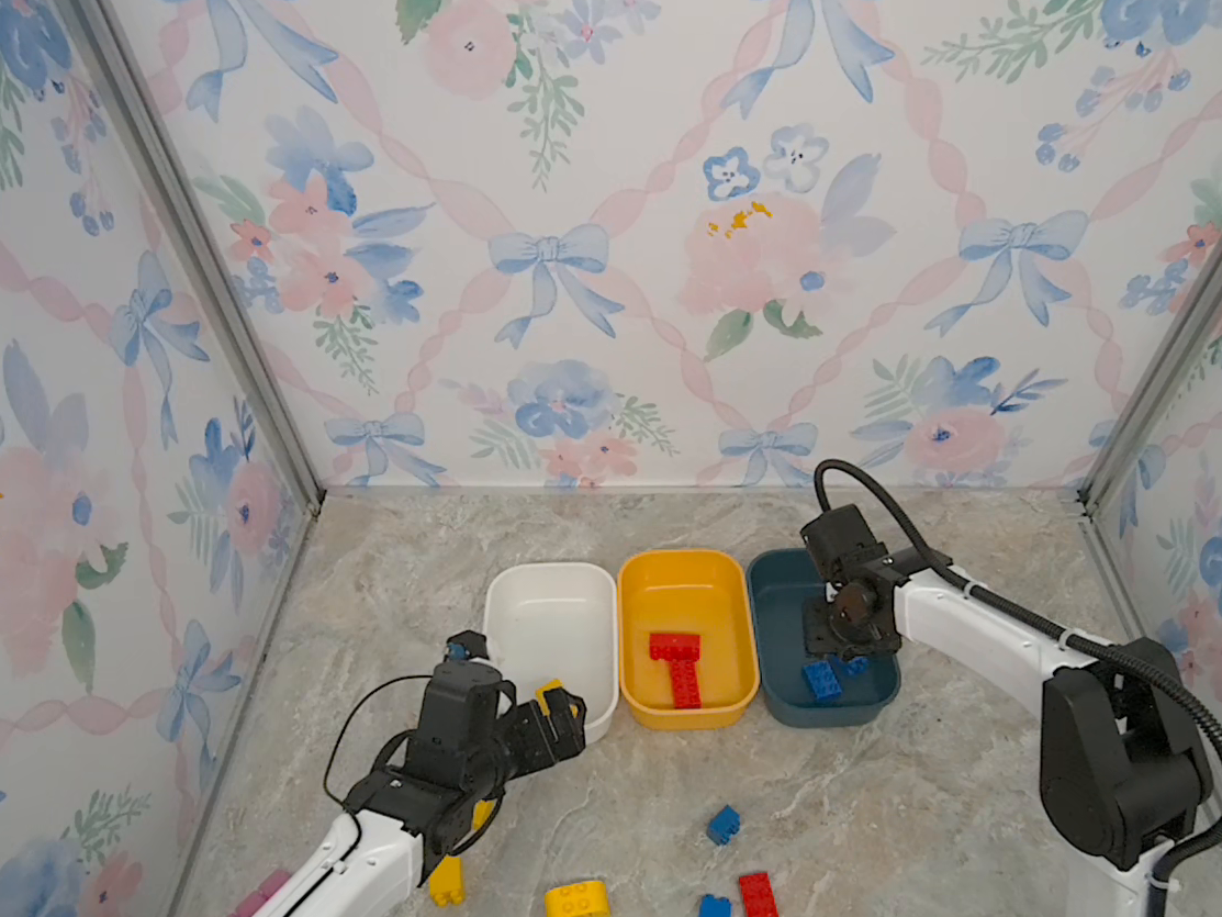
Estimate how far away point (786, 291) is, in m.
1.024
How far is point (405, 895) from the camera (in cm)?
57.7
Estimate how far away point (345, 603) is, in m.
1.101
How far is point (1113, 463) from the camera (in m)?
1.193
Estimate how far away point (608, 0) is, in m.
0.788
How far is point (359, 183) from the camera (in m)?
0.916
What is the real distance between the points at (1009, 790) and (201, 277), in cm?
110.4
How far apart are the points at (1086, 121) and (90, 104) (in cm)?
100.5
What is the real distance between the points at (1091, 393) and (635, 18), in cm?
76.1
